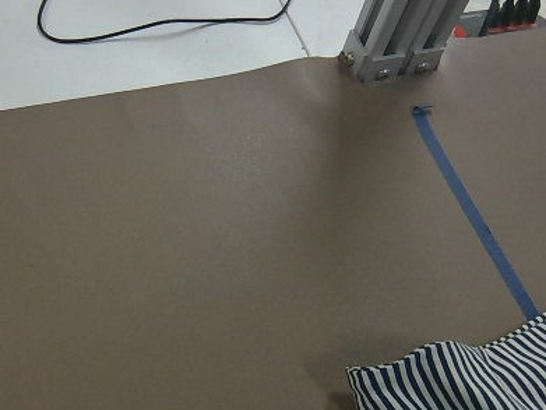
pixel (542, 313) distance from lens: 0.40 m
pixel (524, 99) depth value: 0.50 m
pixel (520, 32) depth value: 0.55 m
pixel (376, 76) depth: 0.47 m
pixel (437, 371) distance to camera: 0.35 m
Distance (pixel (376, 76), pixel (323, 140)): 0.07 m
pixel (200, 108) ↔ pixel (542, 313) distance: 0.25 m
